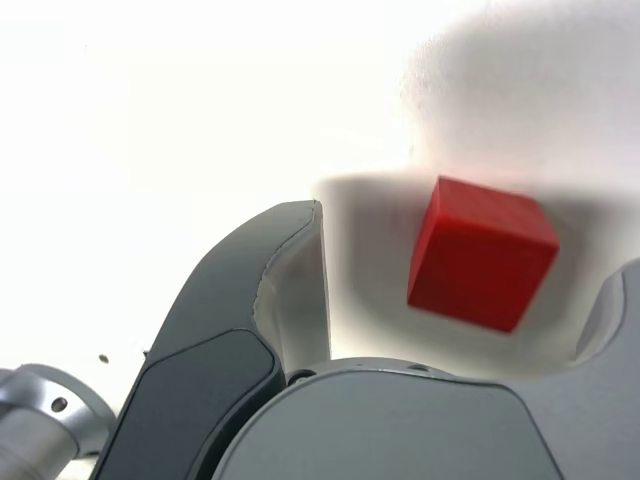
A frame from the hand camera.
distance from camera to the spot at pixel (424, 328)? Tell me briefly.
The z-distance from the camera to the spot at pixel (424, 328) is 0.20 m.

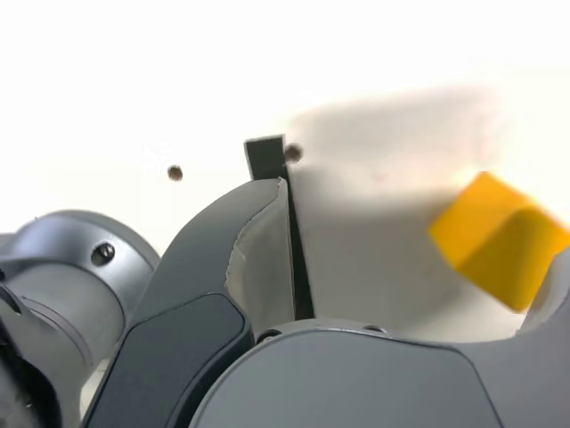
distance from camera to the spot at pixel (397, 114)? Tell me briefly.
The z-distance from the camera to the spot at pixel (397, 114) is 0.16 m.

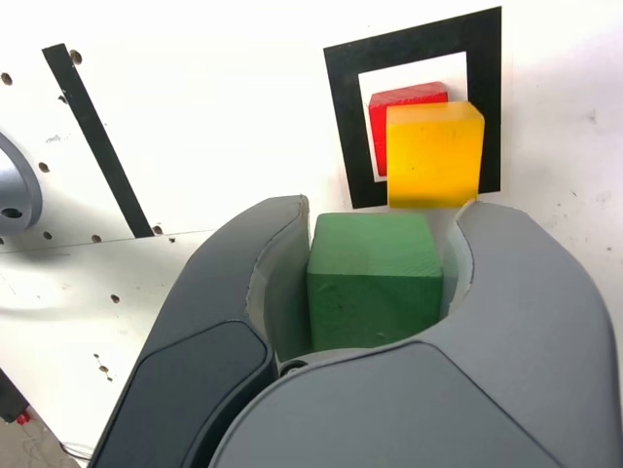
distance from camera to the spot at pixel (431, 178)? Tell me briefly.
The z-distance from the camera to the spot at pixel (431, 178) is 0.17 m.

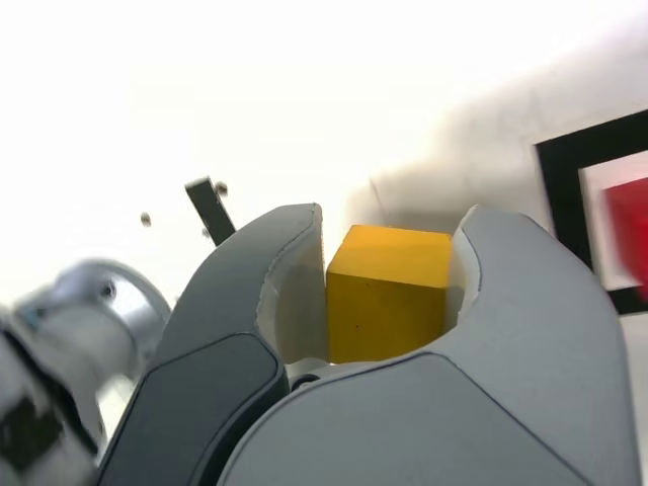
distance from camera to the spot at pixel (188, 185)? Tell me briefly.
The z-distance from the camera to the spot at pixel (188, 185) is 0.24 m.

